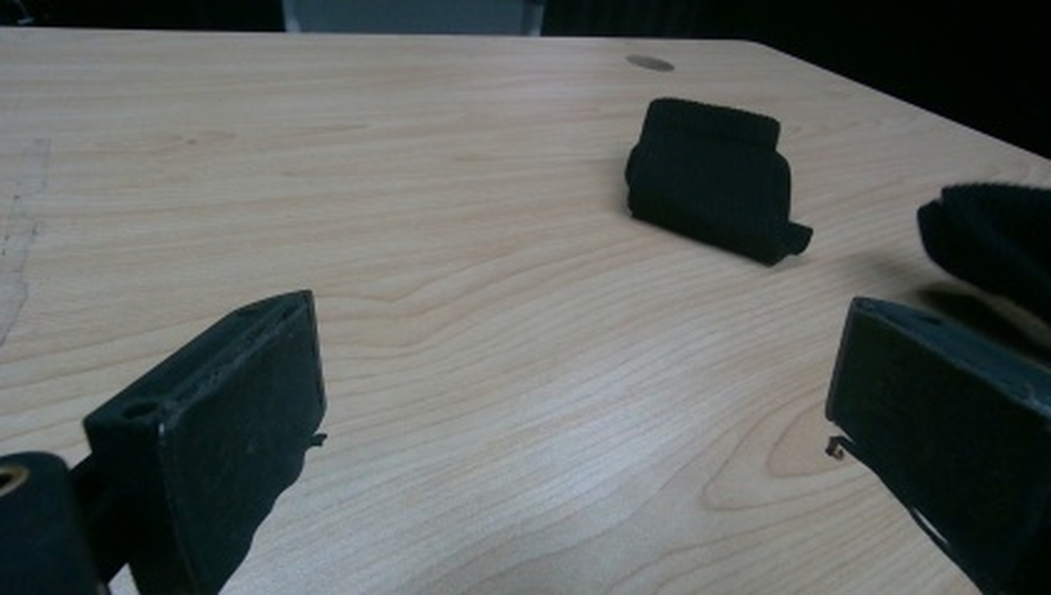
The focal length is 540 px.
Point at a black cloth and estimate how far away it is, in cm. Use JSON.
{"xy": [705, 174], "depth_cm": 27.2}
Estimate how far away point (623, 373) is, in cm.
18.9
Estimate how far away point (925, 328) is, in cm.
7.7
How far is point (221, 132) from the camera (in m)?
0.285
